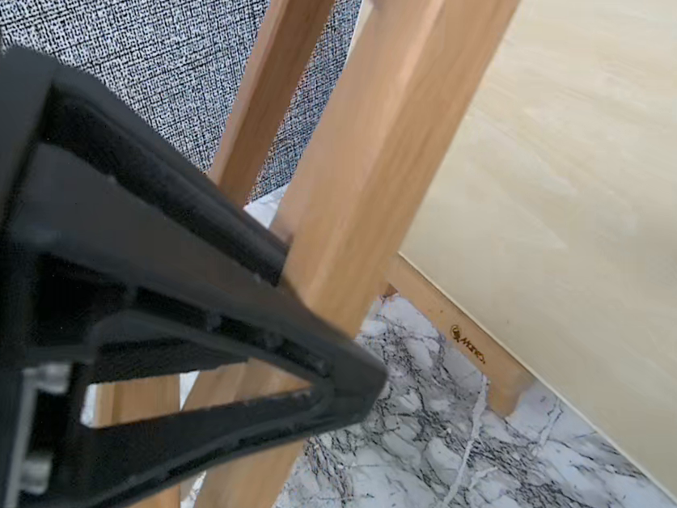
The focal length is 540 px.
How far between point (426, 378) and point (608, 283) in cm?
16.7

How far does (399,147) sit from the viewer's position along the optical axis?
0.090 m

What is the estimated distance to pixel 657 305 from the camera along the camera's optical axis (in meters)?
0.331

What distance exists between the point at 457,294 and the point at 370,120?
1.221 feet

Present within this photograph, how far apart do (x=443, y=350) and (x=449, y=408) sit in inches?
2.41

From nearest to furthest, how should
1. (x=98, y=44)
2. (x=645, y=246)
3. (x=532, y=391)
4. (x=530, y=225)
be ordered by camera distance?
(x=645, y=246)
(x=530, y=225)
(x=532, y=391)
(x=98, y=44)

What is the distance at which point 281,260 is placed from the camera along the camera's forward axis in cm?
10.7

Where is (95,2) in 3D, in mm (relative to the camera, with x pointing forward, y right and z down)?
(545, -244, -230)

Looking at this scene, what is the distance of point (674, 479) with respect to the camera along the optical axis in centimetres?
31.8

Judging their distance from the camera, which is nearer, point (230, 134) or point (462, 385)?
point (230, 134)

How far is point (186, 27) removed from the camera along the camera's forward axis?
0.610 metres

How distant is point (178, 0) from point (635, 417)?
21.80 inches

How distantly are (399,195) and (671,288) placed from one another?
0.293 meters

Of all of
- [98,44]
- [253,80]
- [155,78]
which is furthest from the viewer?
[155,78]

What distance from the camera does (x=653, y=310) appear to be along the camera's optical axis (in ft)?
1.091

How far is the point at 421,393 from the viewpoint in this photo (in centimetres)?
45.3

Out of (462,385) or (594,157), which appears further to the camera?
(462,385)

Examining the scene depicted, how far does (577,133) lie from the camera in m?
0.373

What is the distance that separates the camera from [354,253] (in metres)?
0.096

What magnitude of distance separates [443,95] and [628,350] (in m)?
0.310

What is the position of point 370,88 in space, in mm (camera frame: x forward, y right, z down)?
(94, 5, -25)

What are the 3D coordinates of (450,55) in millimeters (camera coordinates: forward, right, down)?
(85, 16, -27)

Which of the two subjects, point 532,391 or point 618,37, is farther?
point 532,391
